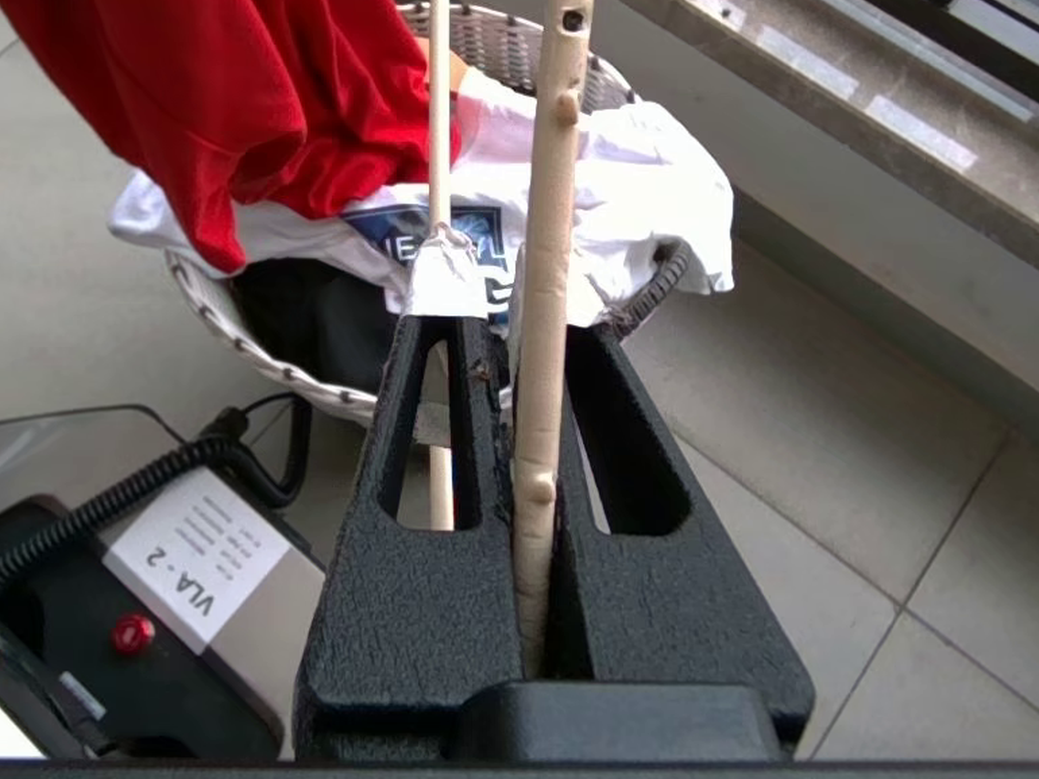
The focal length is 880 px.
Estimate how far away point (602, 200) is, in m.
0.63
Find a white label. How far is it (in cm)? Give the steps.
Pixel: (199, 547)
Edge pixels: (149, 605), (246, 504)
Size in pixels = sqrt((246 - 149)^2 + (605 - 504)^2) = 140 px
True size: about 9.8 cm
Distance = focal length * true size / size in pixels = 880 * 9.8 / 140 = 61.6 cm
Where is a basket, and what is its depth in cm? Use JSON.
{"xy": [493, 38], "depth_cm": 73.0}
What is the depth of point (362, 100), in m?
0.55
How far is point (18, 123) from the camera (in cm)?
108.5
